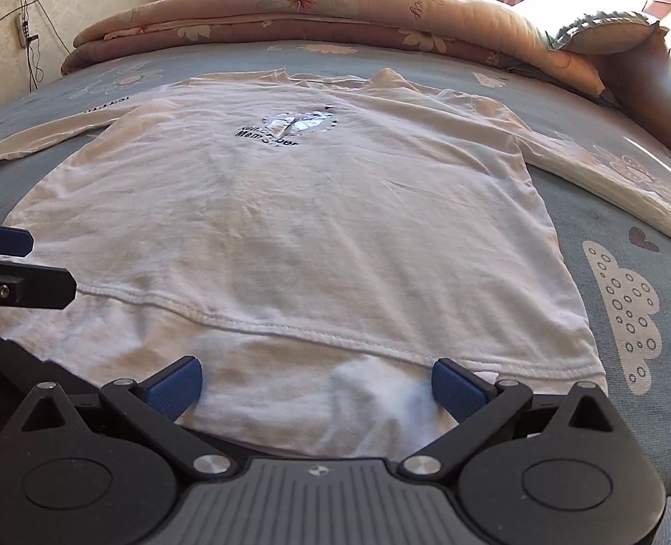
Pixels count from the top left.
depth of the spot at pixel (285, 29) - 89 centimetres
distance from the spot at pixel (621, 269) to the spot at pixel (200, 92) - 54 centimetres
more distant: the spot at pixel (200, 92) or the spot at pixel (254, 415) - The spot at pixel (200, 92)
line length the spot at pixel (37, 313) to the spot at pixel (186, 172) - 17 centimetres
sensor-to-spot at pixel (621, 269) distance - 21 centimetres
